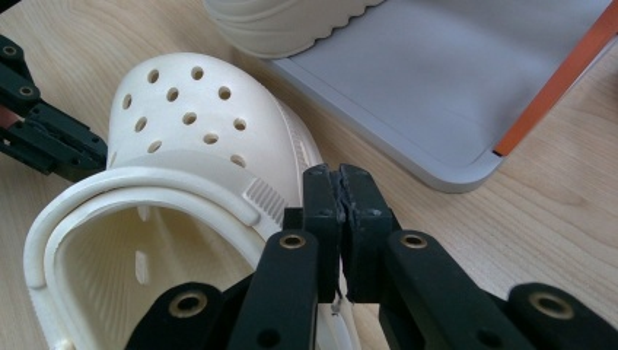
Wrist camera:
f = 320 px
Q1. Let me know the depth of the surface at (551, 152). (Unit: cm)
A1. ~17.1 cm

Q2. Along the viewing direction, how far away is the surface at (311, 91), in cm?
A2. ~21.4 cm

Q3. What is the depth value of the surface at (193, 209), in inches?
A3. ~3.6 in

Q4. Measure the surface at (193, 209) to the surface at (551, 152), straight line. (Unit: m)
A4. ~0.185 m

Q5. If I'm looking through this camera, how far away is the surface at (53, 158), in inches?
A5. ~6.0 in

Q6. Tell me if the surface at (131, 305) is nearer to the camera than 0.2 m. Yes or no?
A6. yes

